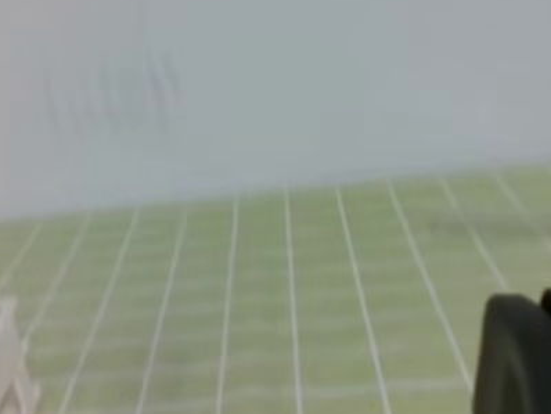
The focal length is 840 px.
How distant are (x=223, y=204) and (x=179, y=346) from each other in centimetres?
25.5

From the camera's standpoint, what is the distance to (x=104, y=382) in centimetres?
51.2

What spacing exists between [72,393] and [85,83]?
35.2 centimetres

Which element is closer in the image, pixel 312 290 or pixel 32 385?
pixel 32 385

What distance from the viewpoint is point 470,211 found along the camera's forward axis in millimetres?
701

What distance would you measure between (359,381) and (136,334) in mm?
161

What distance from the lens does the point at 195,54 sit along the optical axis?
0.758m

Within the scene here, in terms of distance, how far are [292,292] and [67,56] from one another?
327mm

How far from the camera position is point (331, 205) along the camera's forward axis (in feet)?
2.447

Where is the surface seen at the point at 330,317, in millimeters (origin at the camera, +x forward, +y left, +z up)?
(558, -36, -72)

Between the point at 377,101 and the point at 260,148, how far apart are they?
0.116 metres

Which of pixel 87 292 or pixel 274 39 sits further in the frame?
pixel 274 39

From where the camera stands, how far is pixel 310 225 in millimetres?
709

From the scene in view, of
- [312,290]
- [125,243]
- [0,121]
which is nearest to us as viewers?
[312,290]

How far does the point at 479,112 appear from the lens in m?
0.782

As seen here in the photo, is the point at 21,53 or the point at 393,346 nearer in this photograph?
the point at 393,346

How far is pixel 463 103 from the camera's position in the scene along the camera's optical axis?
779 millimetres

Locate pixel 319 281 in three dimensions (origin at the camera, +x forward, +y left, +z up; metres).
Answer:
(0.608, -0.031, -0.053)

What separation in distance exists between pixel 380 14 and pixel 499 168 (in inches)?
7.03

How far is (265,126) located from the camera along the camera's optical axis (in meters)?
0.785

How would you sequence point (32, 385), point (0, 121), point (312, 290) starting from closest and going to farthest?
point (32, 385) → point (312, 290) → point (0, 121)

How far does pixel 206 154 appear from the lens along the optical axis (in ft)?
2.608

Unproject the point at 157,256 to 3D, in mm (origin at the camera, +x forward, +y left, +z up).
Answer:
(679, 96, -41)
